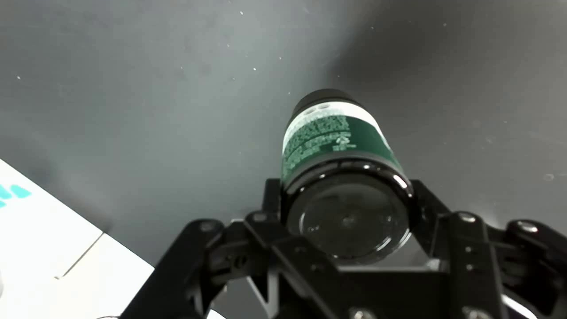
Is the bottle near 339,137 out past 200 mm from the camera? Reply YES or NO. Answer: NO.
Which has the larger depth value, point 128,283 or point 388,71? Answer: Point 128,283.
how far is it point 388,71 to the bottle near 339,137 Answer: ~238 mm.
Estimate the camera's range to point 293,188. Answer: ~138 mm.
From the camera, how far is point 438,194? Answer: ~414 mm.
camera to point 33,108 distance pls Answer: ~409 mm.
Could you tell me how far apart point 438,194 and point 128,283 really are? Answer: ~459 mm.
